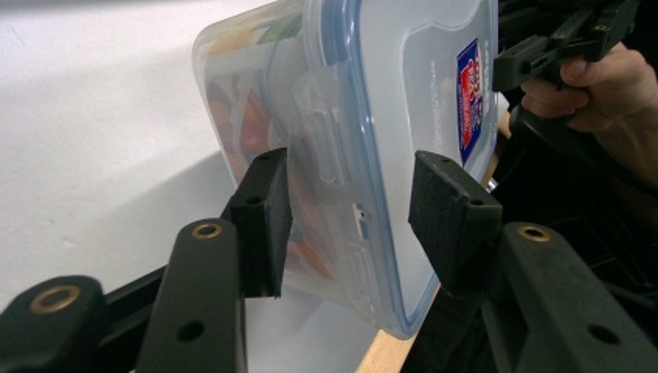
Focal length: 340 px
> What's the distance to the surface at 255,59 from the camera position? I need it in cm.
11.7 centimeters
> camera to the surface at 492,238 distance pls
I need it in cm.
8.0 centimeters
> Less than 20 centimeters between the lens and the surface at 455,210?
yes
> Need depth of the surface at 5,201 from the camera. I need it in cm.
11.8 centimeters
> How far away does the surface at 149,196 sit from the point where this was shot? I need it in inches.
5.7 inches
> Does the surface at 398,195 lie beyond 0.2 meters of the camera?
no
